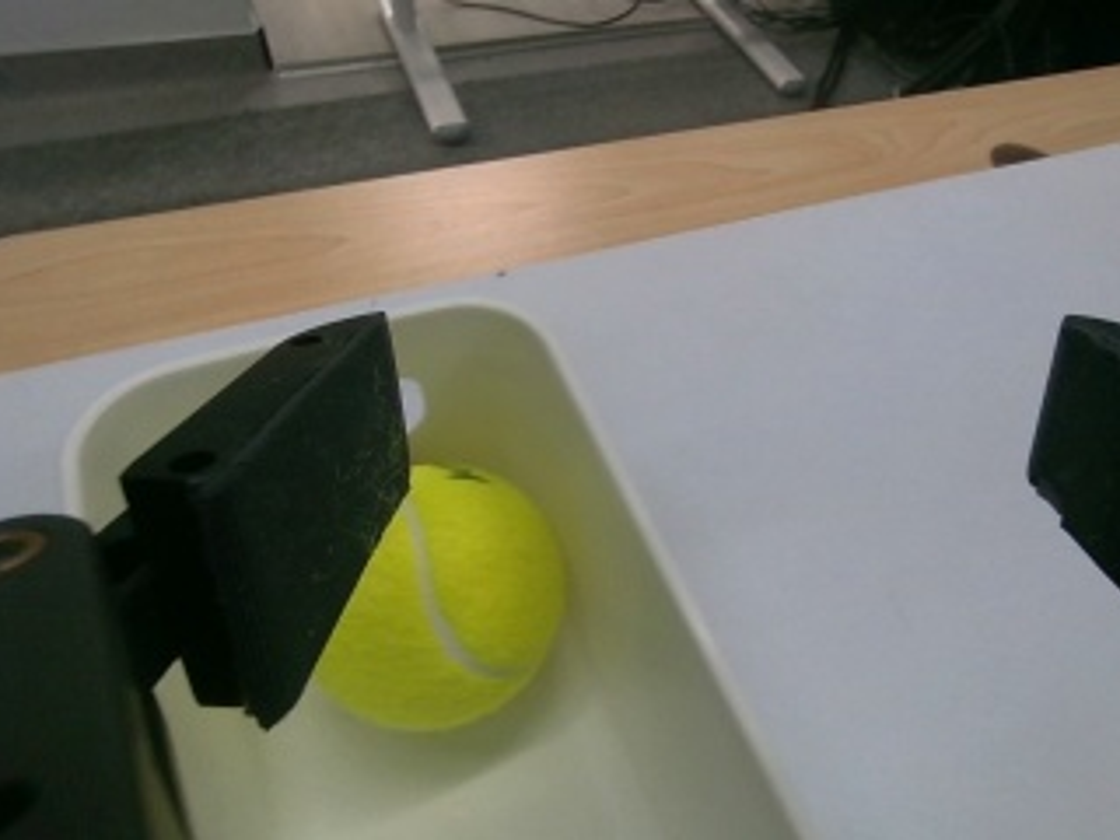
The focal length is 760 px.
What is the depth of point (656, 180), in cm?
40.4
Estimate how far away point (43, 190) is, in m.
1.22
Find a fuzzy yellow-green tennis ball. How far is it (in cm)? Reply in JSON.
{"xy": [446, 593], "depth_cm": 16.8}
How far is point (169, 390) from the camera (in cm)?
16.5
